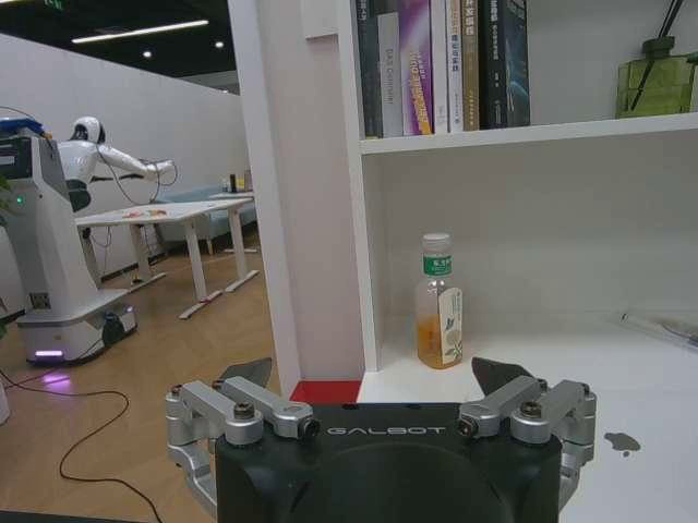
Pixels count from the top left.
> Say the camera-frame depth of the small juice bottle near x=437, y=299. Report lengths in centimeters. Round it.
Roughly 61 cm
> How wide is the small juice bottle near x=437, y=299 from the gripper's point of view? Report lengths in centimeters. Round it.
Roughly 7 cm
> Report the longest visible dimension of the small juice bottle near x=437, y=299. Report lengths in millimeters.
Roughly 201 mm
